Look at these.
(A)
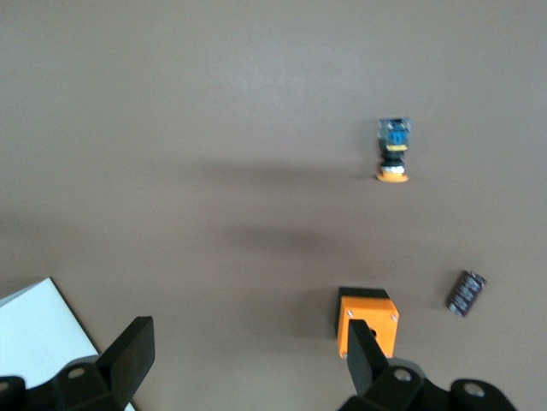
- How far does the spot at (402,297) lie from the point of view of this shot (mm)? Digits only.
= 502
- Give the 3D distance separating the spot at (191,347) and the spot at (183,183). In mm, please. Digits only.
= 273
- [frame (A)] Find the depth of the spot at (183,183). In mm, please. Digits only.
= 473
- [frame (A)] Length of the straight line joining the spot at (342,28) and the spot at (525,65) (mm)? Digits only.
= 235
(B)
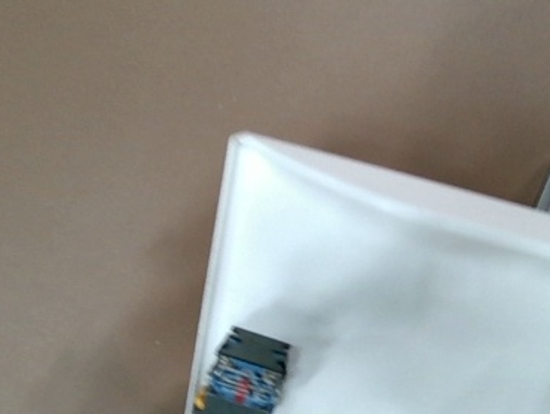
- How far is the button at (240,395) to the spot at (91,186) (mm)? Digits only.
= 232
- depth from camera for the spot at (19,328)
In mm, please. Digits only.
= 529
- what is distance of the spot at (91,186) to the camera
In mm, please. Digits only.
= 467
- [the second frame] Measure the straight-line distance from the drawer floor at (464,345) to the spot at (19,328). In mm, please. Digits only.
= 406
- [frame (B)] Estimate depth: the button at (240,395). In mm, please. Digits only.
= 307
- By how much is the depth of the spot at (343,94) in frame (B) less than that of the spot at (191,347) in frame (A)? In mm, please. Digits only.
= 143
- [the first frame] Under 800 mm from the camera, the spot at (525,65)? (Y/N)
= Y
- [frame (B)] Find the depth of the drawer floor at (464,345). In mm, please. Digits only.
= 285
